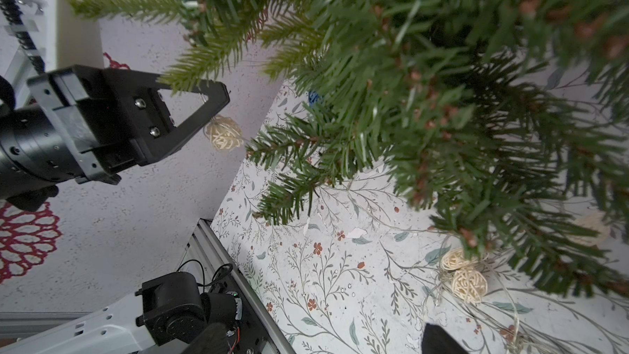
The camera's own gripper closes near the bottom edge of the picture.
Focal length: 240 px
the move, not forward, that aims the claw at the cream ball?
9.2 centimeters left and 4.6 centimeters up.

